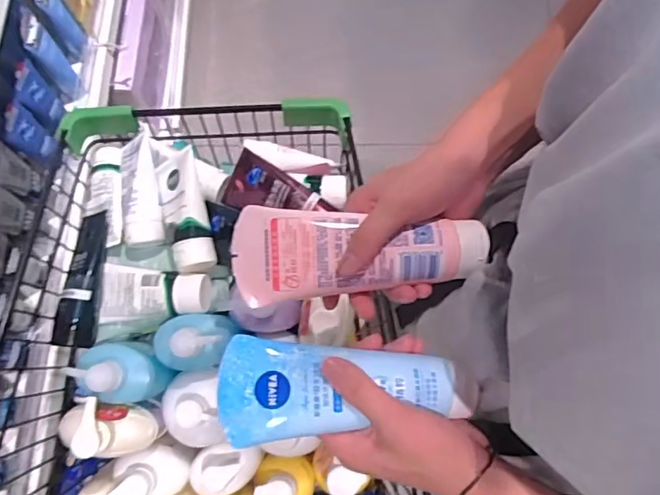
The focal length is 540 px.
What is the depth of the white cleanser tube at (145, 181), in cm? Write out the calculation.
Edge pixels: (139, 133), (146, 244)
Real size ≈ 13.9 cm
Apparent size = sqrt((146 - 139)^2 + (244 - 133)^2) = 111 px
Depth = focal length * real size / apparent size = 540 * 13.9 / 111 = 67.6 cm
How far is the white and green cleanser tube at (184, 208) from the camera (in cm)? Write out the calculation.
Edge pixels: (170, 148), (197, 273)
Real size ≈ 15.6 cm
Apparent size = sqrt((197 - 170)^2 + (273 - 148)^2) = 128 px
Depth = focal length * real size / apparent size = 540 * 15.6 / 128 = 65.8 cm
